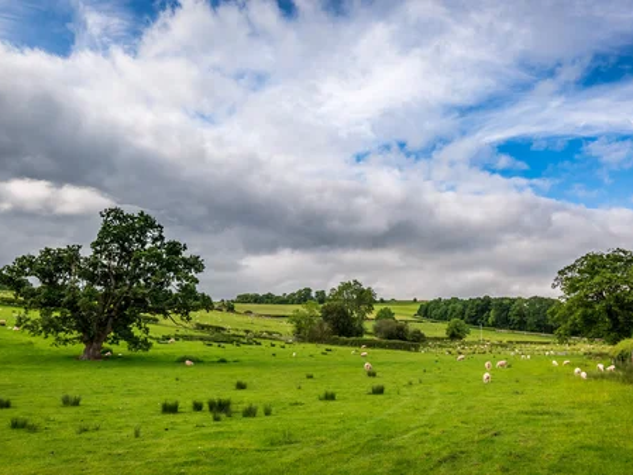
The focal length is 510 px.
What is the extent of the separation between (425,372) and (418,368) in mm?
4160

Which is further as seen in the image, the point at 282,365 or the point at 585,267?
the point at 585,267

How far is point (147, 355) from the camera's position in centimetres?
4752

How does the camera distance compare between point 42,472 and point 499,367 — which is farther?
point 499,367

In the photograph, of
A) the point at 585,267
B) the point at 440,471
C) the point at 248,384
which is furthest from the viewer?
the point at 585,267

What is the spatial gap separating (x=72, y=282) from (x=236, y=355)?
1636cm

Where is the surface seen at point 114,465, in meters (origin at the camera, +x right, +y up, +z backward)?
(-4.55, -5.17, -11.91)

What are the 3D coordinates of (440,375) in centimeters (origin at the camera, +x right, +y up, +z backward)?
(843, -937, -3447)

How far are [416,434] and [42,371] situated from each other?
1133 inches

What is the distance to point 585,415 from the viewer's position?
16570 millimetres

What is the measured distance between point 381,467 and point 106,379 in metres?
23.5

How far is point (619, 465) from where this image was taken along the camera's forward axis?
10.9 metres

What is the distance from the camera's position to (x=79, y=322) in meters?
42.6

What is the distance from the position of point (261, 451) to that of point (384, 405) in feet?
28.1

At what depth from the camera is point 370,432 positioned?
1477 centimetres

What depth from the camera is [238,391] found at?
2596cm

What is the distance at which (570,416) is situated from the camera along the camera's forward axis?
1646 cm

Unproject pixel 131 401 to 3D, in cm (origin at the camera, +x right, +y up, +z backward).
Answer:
(-768, -684, -2193)

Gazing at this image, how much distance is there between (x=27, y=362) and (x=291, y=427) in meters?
31.9

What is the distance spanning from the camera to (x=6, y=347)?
153 feet

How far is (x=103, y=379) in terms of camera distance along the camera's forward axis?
99.5 ft

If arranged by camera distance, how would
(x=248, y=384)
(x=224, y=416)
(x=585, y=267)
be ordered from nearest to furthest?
(x=224, y=416)
(x=248, y=384)
(x=585, y=267)

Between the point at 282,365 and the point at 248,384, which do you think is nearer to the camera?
the point at 248,384
